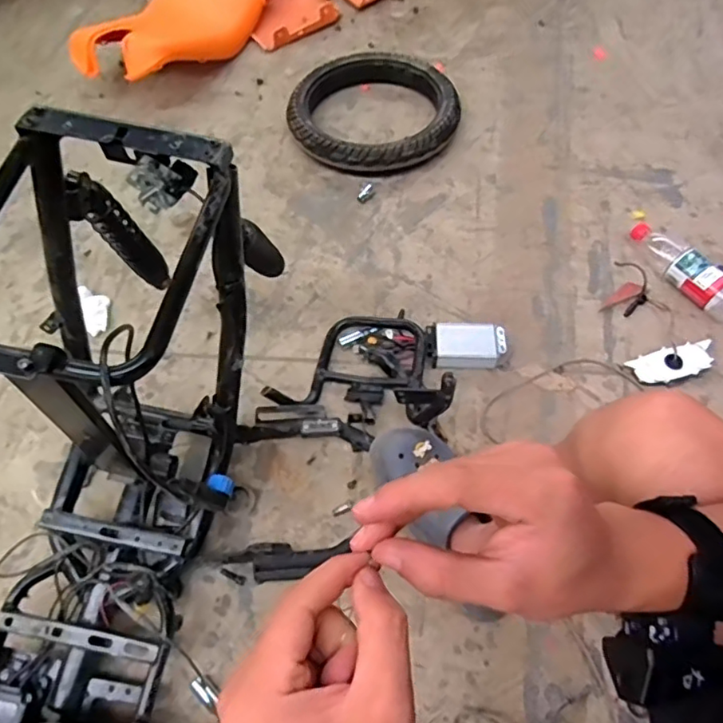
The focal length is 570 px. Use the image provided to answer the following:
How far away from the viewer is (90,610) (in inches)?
27.62

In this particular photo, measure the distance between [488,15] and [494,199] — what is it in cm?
66.9

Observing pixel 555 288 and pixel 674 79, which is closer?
pixel 555 288

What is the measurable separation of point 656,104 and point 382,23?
699 mm

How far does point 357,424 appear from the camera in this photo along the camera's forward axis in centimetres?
85.8

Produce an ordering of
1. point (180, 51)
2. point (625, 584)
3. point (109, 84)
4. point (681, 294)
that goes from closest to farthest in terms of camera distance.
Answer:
point (625, 584) → point (681, 294) → point (180, 51) → point (109, 84)

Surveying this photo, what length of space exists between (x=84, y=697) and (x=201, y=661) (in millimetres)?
135

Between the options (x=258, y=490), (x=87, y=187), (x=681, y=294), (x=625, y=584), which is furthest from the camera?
(x=681, y=294)

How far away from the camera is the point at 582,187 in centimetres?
113.4

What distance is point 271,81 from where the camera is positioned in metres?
1.342

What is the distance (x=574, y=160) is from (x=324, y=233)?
548 mm

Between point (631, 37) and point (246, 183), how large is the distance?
1.035 m

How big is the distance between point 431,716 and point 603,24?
156.0 centimetres

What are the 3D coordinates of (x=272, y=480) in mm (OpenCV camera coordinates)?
(-133, 177, 845)

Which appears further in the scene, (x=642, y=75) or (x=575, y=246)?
(x=642, y=75)

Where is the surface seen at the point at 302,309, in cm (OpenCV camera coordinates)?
(-10.5, -9.3, 100.2)

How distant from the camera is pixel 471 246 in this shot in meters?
1.068

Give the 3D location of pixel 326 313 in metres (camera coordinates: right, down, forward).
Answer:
(-0.061, -0.085, 0.995)

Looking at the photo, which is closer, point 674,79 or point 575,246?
point 575,246

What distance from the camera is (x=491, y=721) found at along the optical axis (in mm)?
669

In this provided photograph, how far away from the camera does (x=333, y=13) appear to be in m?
1.440

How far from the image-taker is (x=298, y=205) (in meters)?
1.129

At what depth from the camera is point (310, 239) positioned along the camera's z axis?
1.088 meters
